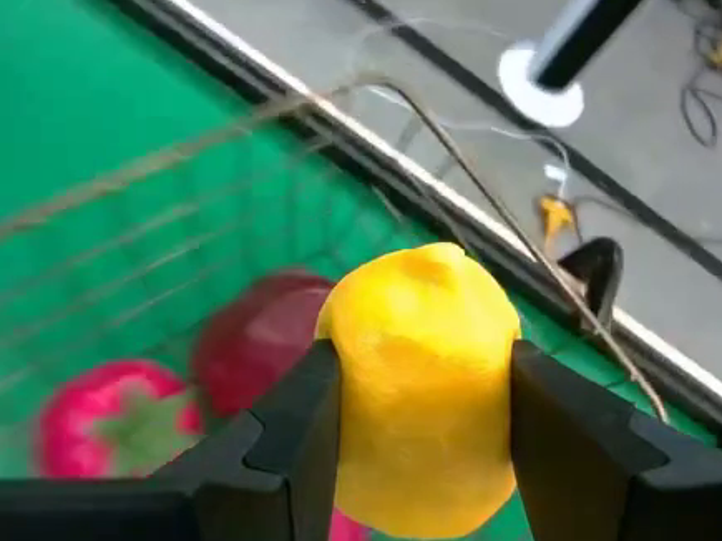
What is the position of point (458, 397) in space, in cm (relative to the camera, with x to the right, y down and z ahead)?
(1.7, 2.2, 9.2)

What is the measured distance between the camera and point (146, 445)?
0.230 m

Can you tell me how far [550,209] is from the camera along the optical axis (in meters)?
1.530

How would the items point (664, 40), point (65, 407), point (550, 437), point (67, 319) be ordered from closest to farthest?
point (550, 437) < point (65, 407) < point (67, 319) < point (664, 40)

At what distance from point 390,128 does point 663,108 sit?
3.964 feet

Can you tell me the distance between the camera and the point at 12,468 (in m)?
0.267

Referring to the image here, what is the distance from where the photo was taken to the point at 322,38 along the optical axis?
5.259 ft

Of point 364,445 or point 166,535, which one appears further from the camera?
point 364,445

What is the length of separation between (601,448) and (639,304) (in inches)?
65.59

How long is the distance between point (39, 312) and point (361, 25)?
1.582m

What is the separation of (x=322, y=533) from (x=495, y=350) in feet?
0.135

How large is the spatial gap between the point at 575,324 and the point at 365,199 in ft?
0.563

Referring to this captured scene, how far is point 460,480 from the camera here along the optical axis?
96 millimetres

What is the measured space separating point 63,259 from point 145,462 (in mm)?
145

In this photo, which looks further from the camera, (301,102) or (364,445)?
(301,102)

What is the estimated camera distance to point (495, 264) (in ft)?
1.245

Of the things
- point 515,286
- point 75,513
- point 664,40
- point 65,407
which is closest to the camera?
point 75,513

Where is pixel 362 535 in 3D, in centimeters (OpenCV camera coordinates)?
(0.1, 12.1, 24.4)

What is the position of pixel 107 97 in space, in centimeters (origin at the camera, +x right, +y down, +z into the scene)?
(-16.6, -11.3, 36.0)

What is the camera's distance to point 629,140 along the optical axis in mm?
1801

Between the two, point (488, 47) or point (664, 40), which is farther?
point (664, 40)

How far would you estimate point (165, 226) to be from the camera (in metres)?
0.337

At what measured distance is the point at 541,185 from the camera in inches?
62.53
